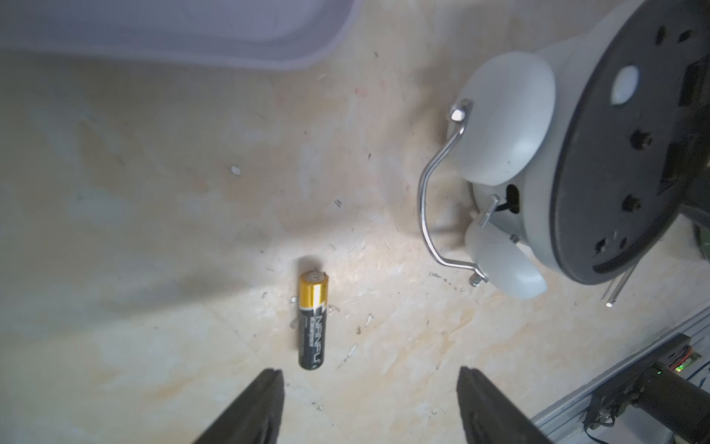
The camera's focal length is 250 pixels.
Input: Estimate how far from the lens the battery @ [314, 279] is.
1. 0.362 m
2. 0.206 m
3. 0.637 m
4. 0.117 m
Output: 4
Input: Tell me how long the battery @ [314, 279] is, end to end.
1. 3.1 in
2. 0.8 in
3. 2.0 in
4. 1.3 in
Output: 3
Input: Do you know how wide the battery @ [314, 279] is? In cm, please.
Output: 1.3 cm
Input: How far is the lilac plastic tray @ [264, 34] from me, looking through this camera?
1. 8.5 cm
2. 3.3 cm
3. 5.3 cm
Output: 1
